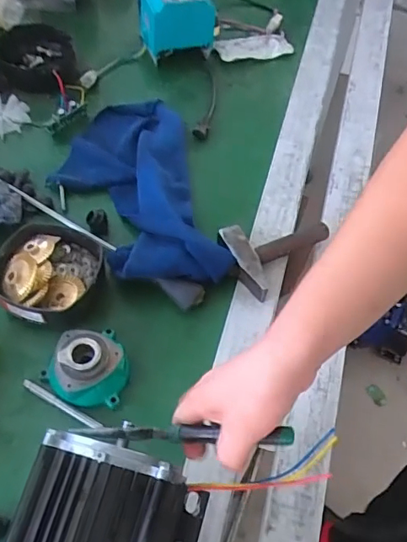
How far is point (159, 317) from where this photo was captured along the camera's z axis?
2.203 feet

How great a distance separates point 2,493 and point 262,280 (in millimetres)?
410

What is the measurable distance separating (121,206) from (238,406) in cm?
49.3

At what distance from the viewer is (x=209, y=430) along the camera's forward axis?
409mm

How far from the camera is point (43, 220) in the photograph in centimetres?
77.1

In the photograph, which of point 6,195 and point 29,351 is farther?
point 6,195

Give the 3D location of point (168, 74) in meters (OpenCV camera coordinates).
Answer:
(-0.069, -0.379, 1.005)

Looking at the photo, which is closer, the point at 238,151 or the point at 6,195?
the point at 6,195

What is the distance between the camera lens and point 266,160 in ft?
3.188

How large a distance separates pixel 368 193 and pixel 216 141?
1.968 feet

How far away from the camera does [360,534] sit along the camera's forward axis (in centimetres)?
111.2

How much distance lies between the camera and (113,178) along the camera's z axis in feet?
2.660

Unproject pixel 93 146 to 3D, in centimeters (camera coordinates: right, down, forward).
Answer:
(-18.2, -20.3, 84.5)

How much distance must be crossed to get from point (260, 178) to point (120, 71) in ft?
1.152

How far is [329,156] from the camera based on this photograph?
1.815 metres

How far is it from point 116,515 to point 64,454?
0.211 feet

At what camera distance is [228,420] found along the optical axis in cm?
38.2

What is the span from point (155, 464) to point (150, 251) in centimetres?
34.1

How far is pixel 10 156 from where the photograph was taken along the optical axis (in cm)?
89.1

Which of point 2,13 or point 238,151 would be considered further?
point 2,13

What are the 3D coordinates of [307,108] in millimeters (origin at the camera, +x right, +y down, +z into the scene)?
(196, -302, 962)

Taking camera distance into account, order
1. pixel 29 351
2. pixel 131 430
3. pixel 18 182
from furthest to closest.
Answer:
pixel 18 182 → pixel 29 351 → pixel 131 430

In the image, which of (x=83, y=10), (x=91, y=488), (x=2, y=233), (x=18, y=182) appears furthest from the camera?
(x=83, y=10)
